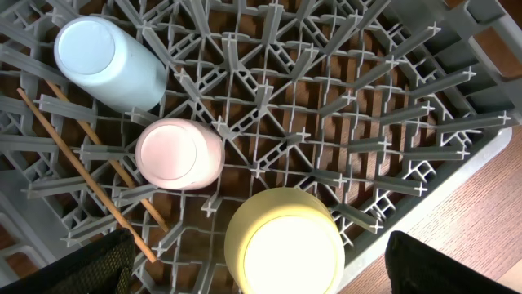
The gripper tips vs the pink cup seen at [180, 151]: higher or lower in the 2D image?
In the 2D image, the gripper tips appear lower than the pink cup seen at [180, 151].
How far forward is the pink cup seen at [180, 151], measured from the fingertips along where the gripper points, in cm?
Estimated 11.7 cm.
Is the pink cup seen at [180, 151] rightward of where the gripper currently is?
No.
